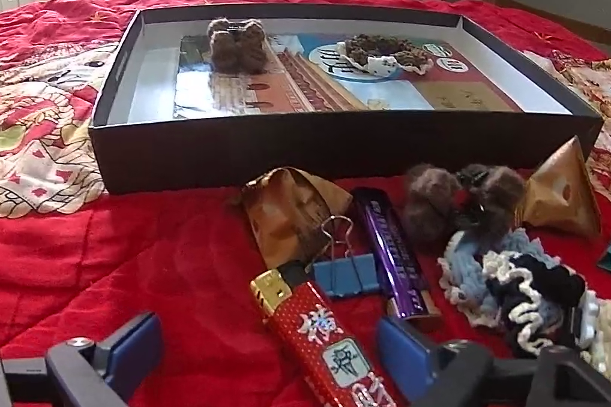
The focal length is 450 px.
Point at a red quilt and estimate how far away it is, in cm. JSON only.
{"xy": [29, 282], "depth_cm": 17.7}
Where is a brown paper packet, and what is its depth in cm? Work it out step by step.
Position in the image: (285, 203)
Edges: (284, 167), (317, 254)
Size in pixels = √((317 − 284)² + (254 − 167)²) = 93 px
True size ≈ 3.9 cm
Depth = focal length × true size ÷ size in pixels = 450 × 3.9 ÷ 93 = 18.9 cm
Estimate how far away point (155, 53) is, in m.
0.366
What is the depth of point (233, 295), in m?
0.179
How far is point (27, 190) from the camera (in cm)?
22.0
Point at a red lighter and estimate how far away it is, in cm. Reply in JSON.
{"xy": [349, 387], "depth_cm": 13.6}
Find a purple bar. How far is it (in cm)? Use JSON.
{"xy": [399, 271], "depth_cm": 17.9}
